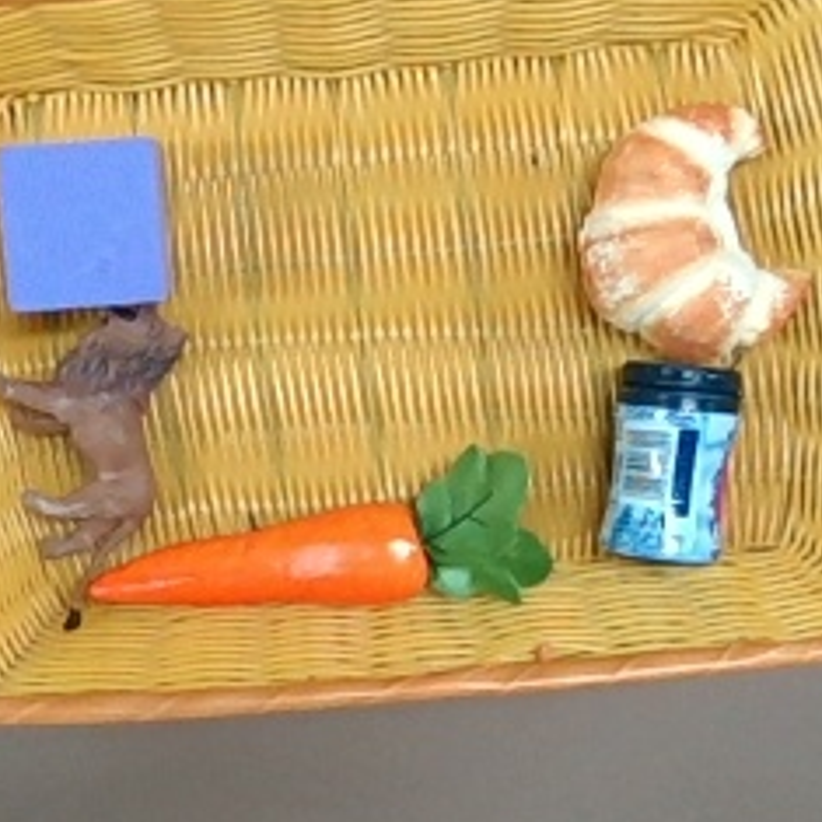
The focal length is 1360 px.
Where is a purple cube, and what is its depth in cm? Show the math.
Pixel: (85, 204)
Edges: (77, 140), (88, 304)
Apparent span = sqrt((88 - 77)**2 + (304 - 140)**2) = 164 px
True span ~ 6.0 cm
Depth = focal length * true span / apparent span = 1360 * 6.0 / 164 = 49.8 cm
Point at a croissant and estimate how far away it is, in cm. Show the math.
Pixel: (676, 281)
Edges: (644, 125), (722, 364)
Apparent span = sqrt((722 - 644)**2 + (364 - 125)**2) = 251 px
True span ~ 9.8 cm
Depth = focal length * true span / apparent span = 1360 * 9.8 / 251 = 53.1 cm
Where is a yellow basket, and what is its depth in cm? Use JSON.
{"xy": [386, 110], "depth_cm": 55.4}
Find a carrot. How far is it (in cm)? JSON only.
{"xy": [456, 543], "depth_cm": 54.9}
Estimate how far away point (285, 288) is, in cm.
56.6
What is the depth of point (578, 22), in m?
0.529
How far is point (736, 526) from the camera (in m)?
0.573
